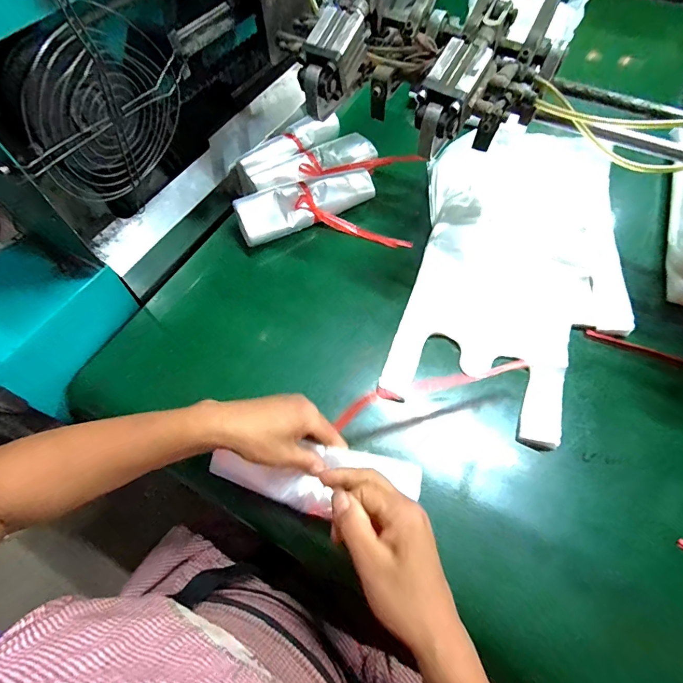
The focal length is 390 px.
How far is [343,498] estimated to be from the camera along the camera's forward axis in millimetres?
282

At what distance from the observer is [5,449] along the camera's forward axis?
0.987 ft

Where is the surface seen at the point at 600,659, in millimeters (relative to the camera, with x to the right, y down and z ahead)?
(223, 274, 333)

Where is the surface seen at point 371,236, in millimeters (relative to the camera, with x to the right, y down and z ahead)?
(44, -154, 564)

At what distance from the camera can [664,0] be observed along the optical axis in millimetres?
1011

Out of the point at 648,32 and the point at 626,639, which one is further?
the point at 648,32

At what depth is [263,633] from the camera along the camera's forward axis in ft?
1.19

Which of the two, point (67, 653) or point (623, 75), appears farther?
point (623, 75)

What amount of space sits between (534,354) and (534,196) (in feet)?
0.77

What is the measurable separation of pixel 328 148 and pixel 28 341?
1.523 feet

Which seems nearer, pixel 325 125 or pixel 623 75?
pixel 325 125

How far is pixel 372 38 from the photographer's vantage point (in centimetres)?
46.0

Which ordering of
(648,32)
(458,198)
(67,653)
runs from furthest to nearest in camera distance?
(648,32) → (458,198) → (67,653)

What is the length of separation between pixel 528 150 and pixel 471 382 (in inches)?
14.84

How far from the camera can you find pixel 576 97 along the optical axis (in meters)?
0.43

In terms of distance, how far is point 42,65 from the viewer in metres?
0.29

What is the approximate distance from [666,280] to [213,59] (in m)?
0.65

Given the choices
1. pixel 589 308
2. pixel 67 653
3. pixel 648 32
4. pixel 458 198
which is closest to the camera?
pixel 67 653

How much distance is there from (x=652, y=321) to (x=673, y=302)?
0.144 ft

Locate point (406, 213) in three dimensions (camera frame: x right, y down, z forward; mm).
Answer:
(96, -186, 558)

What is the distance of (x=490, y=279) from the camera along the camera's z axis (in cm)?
50.2

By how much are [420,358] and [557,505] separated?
0.673ft

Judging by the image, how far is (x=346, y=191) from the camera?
1.850ft
